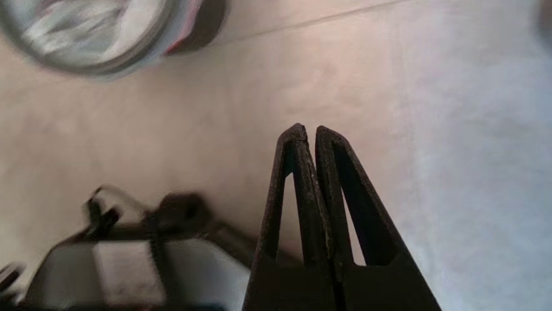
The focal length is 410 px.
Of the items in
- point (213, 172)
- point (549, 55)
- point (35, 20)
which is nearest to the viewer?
point (35, 20)

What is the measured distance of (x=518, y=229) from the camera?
0.693 m

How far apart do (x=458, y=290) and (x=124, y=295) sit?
22.85 inches

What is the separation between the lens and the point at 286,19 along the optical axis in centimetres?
69.4

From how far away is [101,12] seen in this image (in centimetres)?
53.8

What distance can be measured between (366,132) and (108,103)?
49.1 centimetres

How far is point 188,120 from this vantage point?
29.88 inches

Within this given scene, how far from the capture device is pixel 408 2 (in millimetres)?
651

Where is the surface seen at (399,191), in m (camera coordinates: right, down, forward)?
(0.223, 0.064, 0.723)

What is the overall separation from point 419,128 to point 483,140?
0.352 feet

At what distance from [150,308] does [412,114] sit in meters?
0.515

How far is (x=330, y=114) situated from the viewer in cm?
71.5

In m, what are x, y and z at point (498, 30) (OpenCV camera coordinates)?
(0.356, -0.199, 0.634)

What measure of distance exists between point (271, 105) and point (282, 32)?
12.8 centimetres

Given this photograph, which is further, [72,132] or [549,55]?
[72,132]

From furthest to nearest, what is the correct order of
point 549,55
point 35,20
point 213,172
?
point 213,172 > point 549,55 > point 35,20

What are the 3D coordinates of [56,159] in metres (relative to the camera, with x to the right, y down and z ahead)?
(-0.453, 0.009, 0.841)

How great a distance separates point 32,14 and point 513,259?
830mm

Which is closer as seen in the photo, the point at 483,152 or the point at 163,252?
the point at 163,252

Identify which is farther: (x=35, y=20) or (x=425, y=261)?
(x=425, y=261)

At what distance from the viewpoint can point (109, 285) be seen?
1.906 feet

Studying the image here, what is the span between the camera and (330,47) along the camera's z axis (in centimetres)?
69.0

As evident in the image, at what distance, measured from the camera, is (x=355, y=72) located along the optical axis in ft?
2.271
